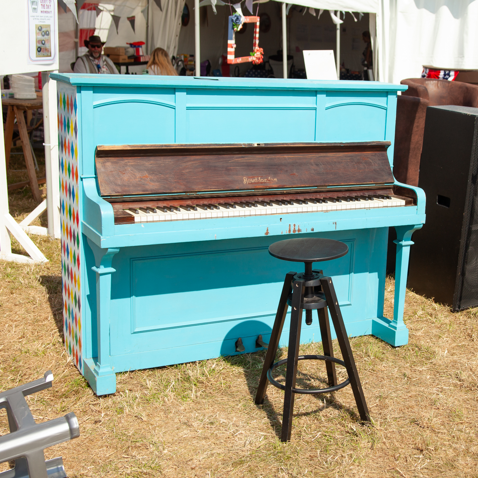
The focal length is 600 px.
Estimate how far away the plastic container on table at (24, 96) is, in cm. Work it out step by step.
Opposite edges: (13, 95), (36, 95)
Physical size ≈ 23.4 cm
Apparent size = 36 − 13 = 23 px
Distance = focal length × physical size ÷ apparent size = 600 × 23.4 ÷ 23 = 610.4 cm
